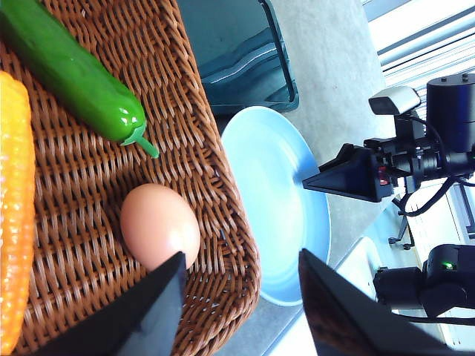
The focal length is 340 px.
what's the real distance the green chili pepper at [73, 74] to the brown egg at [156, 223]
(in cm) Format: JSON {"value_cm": 9.7}
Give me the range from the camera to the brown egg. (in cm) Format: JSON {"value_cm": 20.2}
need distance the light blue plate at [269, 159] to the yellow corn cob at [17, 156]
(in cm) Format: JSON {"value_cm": 27.8}
